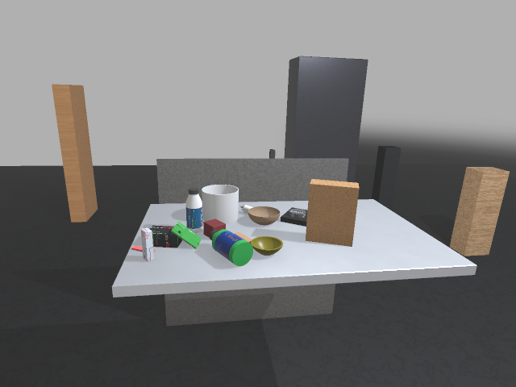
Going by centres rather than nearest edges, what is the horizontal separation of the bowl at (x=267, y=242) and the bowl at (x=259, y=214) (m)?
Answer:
0.22
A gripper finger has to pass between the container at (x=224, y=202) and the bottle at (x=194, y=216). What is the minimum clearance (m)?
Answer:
0.05
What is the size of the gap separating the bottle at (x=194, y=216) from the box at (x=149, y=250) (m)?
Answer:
0.17
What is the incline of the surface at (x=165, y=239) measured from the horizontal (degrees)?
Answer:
90
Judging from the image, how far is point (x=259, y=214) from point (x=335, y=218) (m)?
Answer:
0.29
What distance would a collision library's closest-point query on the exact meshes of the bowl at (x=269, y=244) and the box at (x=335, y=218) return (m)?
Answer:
0.10
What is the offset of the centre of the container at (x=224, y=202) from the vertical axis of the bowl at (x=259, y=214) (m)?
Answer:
0.15
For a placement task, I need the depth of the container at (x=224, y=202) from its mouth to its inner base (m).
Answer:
0.09
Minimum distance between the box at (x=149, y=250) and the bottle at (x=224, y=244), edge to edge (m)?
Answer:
0.14
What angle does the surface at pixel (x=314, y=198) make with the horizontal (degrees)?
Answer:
90
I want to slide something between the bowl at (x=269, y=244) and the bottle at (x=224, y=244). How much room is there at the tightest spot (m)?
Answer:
0.02
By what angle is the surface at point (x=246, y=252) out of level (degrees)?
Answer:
90
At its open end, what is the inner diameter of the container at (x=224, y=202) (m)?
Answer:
0.11
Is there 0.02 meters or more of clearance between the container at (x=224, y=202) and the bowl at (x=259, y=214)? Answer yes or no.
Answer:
Yes.
